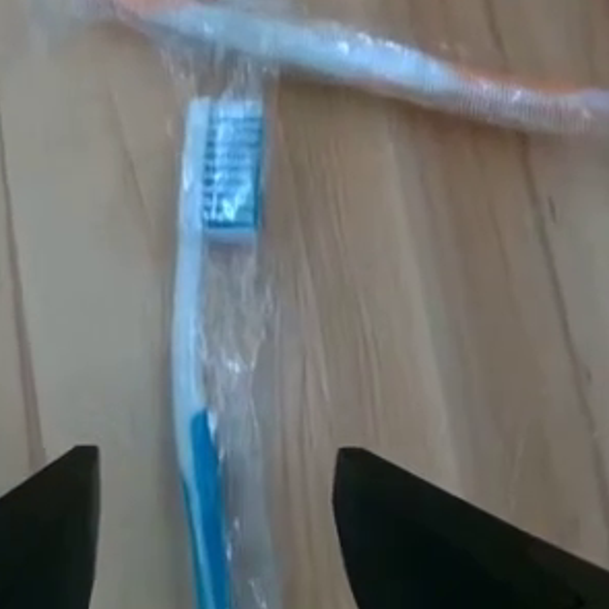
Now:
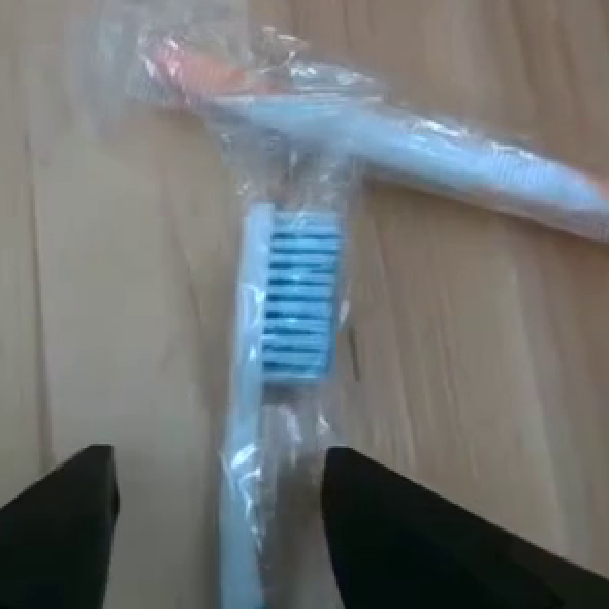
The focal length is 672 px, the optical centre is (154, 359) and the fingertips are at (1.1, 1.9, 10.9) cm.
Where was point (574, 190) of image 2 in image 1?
[436, 81]
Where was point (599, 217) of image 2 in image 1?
[456, 99]
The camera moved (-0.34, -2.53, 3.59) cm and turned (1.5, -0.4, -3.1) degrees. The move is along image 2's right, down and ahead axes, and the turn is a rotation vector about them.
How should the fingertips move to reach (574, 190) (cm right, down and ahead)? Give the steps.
Same point in image 1: (436, 81)
Lens distortion: small
Without the rotation = (436, 81) rotated by (-1.5, 0.4, 3.1) degrees = (453, 116)
Parallax in x = 453 - 574 = -121 px
Pixels from centre = 453 - 154 = 299 px
Depth = (focal length * move right - pixels from centre * move ahead) / parallax = (672 * (-0.34) - 299 * 3.59) / (-121) = (-228.48 - 1073.41) / (-121) = -1301.89 / (-121) = 10.8 cm
Right of the camera = (x - centre x) * depth / focal length = (574 - 154) * 10.8 / 672 = 6.8 cm
Down from the camera = (y - centre y) * depth / focal length = (190 - 359) * 10.8 / 672 = -2.7 cm
From the fingertips = (right, down, depth) - fingertips = (6.8, -2.7, 10.8) - (1.1, 1.9, 10.9) = (5.7, -4.6, -0.1) cm
Between the fingers? no
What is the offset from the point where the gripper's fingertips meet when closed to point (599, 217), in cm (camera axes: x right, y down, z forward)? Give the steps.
Same point in image 1: (456, 99)
Lens distortion: small
Without the rotation = (456, 99) rotated by (-1.5, 0.4, 3.1) degrees = (472, 135)
Parallax in x = 472 - 599 = -127 px
Pixels from centre = 472 - 154 = 318 px
Depth = (focal length * move right - pixels from centre * move ahead) / parallax = (672 * (-0.34) - 318 * 3.59) / (-127) = (-228.48 - 1141.62) / (-127) = -1370.1 / (-127) = 10.8 cm
Right of the camera = (x - centre x) * depth / focal length = (599 - 154) * 10.8 / 672 = 7.2 cm
Down from the camera = (y - centre y) * depth / focal length = (217 - 359) * 10.8 / 672 = -2.3 cm
From the fingertips = (right, down, depth) - fingertips = (7.2, -2.3, 10.8) - (1.1, 1.9, 10.9) = (6.1, -4.2, -0.1) cm
Between the fingers? no
